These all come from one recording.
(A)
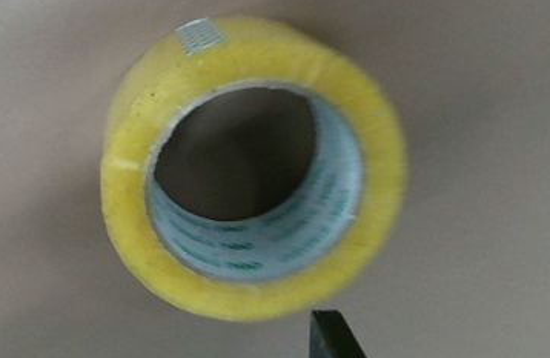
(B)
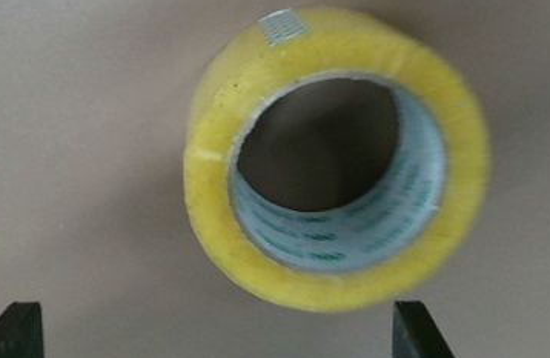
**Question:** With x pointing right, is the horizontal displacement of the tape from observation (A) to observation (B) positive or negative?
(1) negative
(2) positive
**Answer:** (2)

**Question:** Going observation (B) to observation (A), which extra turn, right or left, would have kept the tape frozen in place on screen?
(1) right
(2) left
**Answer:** (2)

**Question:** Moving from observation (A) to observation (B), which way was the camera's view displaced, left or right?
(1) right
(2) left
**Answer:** (2)

